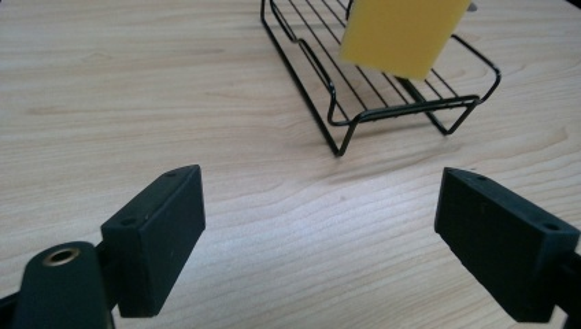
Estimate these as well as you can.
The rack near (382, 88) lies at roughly 28.0 centimetres from the camera.
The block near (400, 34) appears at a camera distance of 20.5 centimetres.
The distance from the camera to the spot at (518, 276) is 6.9 centimetres.
